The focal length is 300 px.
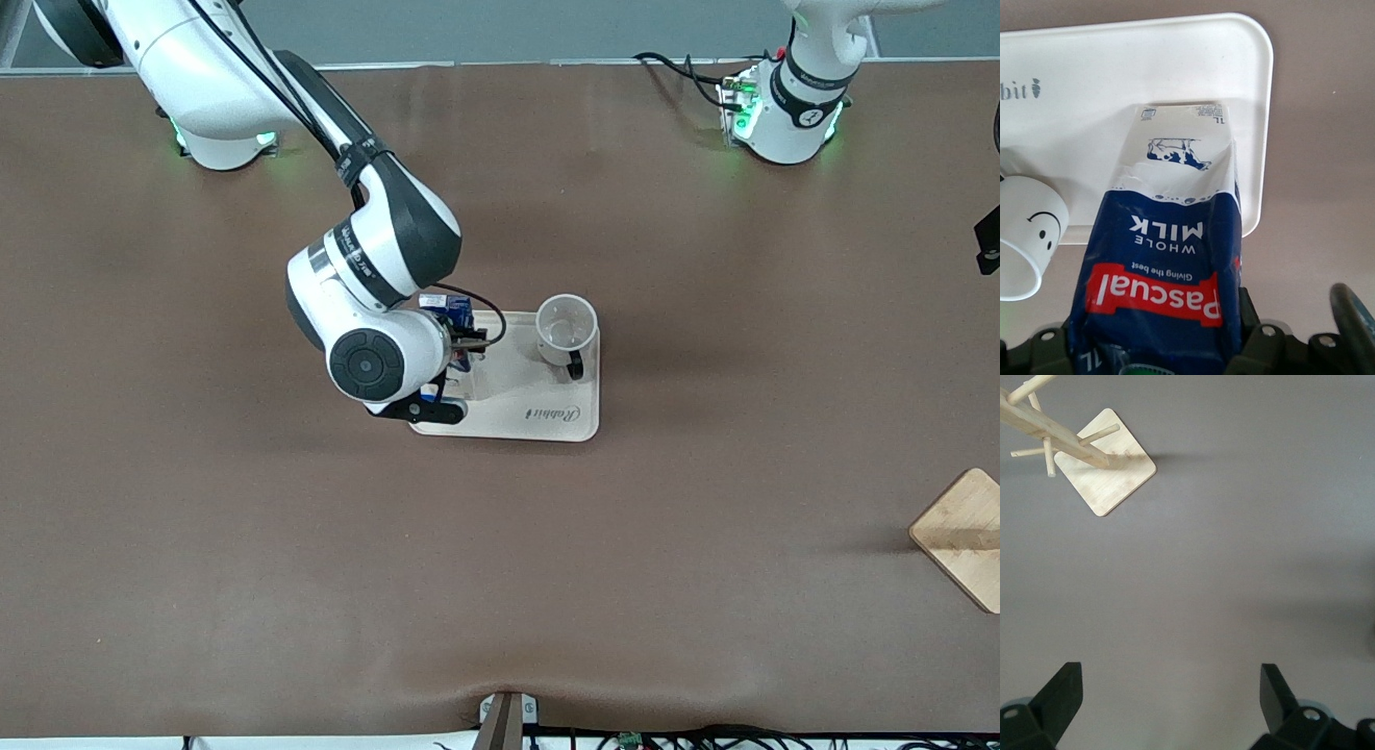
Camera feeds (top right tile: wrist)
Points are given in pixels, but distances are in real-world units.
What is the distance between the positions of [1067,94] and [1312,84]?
20.4 centimetres

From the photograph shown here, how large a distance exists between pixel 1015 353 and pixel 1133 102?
0.201m

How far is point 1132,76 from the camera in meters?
0.245

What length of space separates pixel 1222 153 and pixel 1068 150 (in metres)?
0.169

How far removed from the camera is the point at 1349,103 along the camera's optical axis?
25.2cm

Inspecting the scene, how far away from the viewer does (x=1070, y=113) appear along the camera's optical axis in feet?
0.875

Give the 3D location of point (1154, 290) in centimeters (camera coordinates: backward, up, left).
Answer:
(-12.5, -4.3, 1.4)

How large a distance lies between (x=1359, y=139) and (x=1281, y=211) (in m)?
0.102

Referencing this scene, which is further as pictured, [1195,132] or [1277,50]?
[1277,50]

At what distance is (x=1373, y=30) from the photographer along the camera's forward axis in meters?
0.220

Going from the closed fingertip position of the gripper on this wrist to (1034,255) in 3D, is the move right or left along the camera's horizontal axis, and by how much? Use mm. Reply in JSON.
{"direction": "left", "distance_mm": 120}

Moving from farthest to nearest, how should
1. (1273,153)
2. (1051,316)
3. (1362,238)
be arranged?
(1051,316)
(1362,238)
(1273,153)

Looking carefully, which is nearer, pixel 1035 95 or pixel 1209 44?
pixel 1209 44

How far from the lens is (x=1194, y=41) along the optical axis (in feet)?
0.745

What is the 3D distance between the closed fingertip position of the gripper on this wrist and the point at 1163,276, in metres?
0.039

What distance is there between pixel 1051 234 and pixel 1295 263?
27.9cm

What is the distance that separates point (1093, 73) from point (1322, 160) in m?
0.218

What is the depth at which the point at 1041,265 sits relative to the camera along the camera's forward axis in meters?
0.267

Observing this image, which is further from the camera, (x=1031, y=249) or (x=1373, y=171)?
(x=1373, y=171)

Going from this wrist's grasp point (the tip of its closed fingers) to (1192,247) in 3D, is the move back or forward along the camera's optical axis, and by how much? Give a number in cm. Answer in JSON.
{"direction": "back", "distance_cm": 2.1}

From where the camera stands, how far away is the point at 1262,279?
391 millimetres

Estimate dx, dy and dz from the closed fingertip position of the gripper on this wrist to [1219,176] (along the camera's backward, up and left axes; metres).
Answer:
(-0.009, 0.067, -0.029)

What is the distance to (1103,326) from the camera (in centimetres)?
11.3

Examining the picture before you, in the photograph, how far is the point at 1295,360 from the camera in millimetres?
101

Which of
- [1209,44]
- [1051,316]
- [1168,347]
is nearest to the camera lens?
[1168,347]

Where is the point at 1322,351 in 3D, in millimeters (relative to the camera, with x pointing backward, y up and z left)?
(-98, -54, -45)

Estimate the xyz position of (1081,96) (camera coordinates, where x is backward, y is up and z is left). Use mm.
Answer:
(-257, 78, 90)
